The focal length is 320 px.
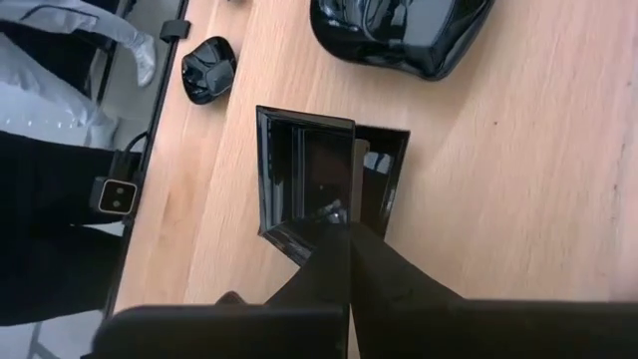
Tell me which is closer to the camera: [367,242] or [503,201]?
[367,242]

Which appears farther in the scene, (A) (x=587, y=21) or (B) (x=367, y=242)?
(A) (x=587, y=21)

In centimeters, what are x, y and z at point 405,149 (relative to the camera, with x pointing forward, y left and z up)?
(13.1, -3.6, 1.4)

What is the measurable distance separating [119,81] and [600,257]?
94.27 inches

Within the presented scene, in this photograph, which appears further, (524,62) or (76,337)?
(76,337)

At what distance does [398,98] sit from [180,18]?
45.4cm

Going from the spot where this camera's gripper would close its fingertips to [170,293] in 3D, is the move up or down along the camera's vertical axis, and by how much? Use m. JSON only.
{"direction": "down", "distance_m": 0.120}

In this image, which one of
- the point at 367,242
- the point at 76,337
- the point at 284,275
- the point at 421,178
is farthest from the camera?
the point at 76,337

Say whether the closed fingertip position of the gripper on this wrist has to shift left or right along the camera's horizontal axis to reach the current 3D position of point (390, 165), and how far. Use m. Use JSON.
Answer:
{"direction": "right", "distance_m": 0.019}

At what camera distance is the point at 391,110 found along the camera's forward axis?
0.157 metres

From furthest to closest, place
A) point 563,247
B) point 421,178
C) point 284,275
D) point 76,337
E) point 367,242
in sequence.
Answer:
point 76,337
point 284,275
point 421,178
point 563,247
point 367,242

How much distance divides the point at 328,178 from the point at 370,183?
0.021 m

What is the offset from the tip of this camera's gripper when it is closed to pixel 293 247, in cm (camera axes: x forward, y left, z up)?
(2.3, 2.0, -0.8)

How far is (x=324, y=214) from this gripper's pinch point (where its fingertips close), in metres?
0.020

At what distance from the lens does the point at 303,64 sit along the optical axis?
0.599ft

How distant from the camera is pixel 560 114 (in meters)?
0.125

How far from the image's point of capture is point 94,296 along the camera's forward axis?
2.338 feet

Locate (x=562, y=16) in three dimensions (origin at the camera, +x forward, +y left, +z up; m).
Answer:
(0.130, -0.100, 0.068)

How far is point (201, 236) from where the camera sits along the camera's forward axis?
0.194m

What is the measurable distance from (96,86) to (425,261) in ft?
8.414

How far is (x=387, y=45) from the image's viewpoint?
137 mm

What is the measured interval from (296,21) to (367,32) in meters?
0.067

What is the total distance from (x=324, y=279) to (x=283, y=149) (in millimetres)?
71

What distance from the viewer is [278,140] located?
0.127m

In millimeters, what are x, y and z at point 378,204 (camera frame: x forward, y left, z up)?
(133, -25, -9)

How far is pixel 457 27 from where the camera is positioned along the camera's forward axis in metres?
0.128

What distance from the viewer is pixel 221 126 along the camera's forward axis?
410mm
